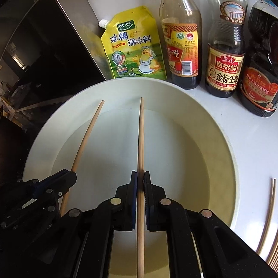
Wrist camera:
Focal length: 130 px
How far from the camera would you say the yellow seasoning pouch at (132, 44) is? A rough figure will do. 22 centimetres.
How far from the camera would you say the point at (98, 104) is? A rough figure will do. 22 centimetres.
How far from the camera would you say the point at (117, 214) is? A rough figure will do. 7 centimetres.
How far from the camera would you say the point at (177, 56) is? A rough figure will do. 18 centimetres.
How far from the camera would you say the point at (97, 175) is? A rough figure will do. 18 centimetres.
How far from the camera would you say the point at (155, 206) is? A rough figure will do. 7 centimetres.
